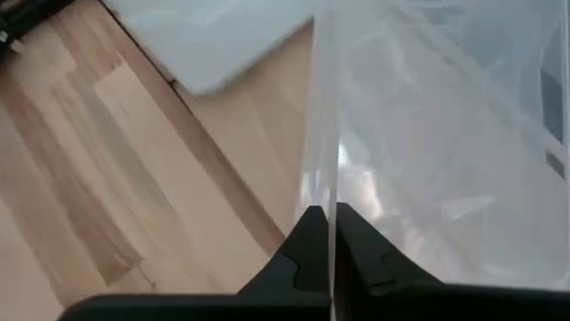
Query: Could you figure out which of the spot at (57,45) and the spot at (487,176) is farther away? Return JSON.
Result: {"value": "spot at (57,45)"}
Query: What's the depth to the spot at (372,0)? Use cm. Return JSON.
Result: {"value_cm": 33.9}
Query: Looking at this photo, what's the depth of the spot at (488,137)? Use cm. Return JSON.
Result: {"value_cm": 29.9}
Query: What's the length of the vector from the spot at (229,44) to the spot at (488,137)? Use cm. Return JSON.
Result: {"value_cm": 24.3}
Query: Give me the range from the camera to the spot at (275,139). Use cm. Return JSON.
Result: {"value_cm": 31.1}
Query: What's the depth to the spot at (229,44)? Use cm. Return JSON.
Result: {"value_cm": 34.2}
